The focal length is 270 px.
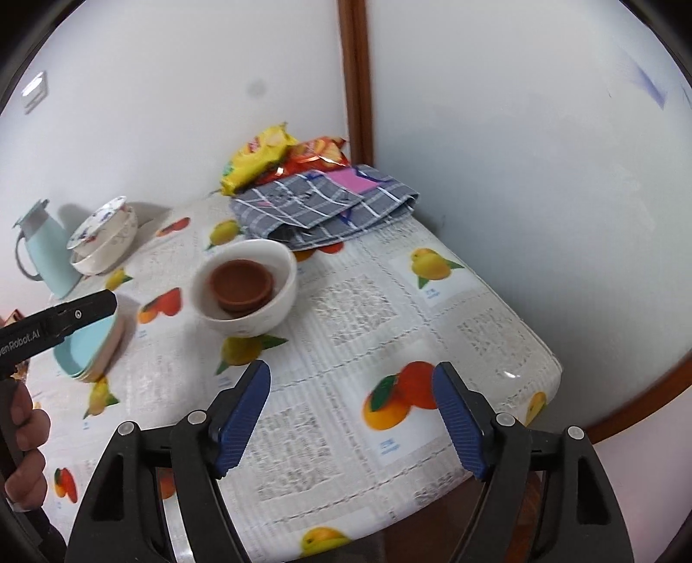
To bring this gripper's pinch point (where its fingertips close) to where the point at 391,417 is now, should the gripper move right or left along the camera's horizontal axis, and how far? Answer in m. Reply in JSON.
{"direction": "right", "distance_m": 0.034}

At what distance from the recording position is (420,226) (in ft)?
1.30

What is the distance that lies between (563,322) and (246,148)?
2.217 ft

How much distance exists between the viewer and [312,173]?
16.91 inches

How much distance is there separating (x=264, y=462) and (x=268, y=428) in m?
0.03

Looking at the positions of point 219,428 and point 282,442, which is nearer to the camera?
point 219,428

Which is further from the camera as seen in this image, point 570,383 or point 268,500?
point 570,383

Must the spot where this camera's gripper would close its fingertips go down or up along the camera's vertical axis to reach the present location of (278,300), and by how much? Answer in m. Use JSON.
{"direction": "up", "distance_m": 0.032}

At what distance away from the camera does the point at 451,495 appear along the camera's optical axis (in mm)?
172

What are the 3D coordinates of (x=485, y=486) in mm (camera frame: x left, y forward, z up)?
(-35, 49, -49)

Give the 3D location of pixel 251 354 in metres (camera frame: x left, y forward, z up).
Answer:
(0.106, 0.265, -0.063)

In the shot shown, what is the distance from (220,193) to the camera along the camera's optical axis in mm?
536

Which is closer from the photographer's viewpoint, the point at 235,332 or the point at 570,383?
the point at 235,332

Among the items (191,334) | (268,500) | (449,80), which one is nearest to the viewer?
(268,500)

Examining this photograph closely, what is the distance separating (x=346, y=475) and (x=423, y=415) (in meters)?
0.09

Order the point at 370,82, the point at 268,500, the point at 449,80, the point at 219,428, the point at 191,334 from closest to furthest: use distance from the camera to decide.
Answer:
the point at 219,428 < the point at 268,500 < the point at 191,334 < the point at 449,80 < the point at 370,82

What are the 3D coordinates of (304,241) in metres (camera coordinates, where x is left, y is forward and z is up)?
(0.062, 0.347, 0.072)

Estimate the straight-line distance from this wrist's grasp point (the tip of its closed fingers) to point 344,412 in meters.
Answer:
0.12

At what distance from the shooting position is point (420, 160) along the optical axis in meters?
0.51

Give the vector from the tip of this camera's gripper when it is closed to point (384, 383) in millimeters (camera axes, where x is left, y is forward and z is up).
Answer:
(-30, 108, -46)

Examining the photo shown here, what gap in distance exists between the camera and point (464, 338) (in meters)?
0.26

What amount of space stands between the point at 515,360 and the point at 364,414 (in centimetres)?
16.7

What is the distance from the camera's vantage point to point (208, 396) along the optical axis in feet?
0.76

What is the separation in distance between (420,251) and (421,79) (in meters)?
0.36

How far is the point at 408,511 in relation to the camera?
0.16m

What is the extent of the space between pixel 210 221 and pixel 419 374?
17.85 inches

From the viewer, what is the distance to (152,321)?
29.6cm
